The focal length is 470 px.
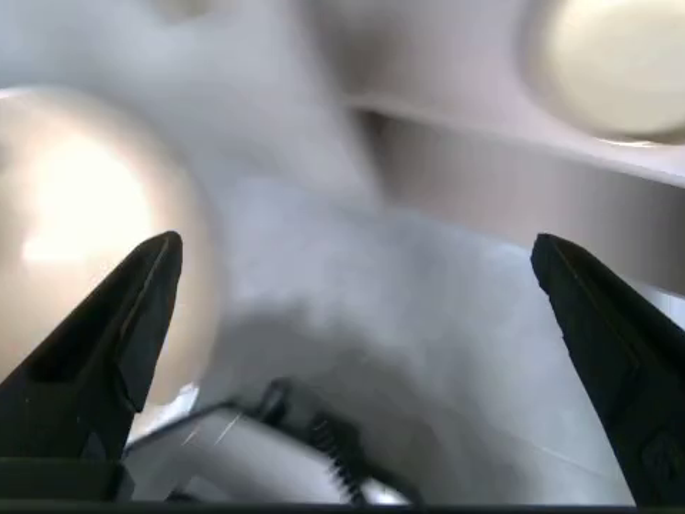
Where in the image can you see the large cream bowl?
(43, 214)

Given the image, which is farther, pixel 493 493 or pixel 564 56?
pixel 493 493

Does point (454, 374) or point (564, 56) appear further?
point (454, 374)

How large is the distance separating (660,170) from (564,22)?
13.7 centimetres

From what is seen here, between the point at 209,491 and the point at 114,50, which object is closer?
the point at 114,50

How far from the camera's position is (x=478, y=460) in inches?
26.45

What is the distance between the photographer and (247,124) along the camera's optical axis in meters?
0.488

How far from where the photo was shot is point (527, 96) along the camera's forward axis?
376 millimetres

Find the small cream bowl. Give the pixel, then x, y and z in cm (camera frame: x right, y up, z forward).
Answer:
(642, 64), at (22.6, 14.5, 35.8)

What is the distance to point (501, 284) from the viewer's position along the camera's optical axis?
711mm

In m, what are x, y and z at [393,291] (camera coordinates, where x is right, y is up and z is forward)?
(0.079, -0.056, 0.749)

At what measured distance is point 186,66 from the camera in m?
0.394

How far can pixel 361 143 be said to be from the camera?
0.450m

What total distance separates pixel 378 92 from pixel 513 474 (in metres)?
0.553

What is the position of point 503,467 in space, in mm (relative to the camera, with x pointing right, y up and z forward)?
(225, -296, 663)

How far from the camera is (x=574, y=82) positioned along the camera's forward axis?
0.369 m

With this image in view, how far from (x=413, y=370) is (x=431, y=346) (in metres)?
0.047

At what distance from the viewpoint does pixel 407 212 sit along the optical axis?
2.513ft

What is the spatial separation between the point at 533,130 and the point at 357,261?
432 millimetres
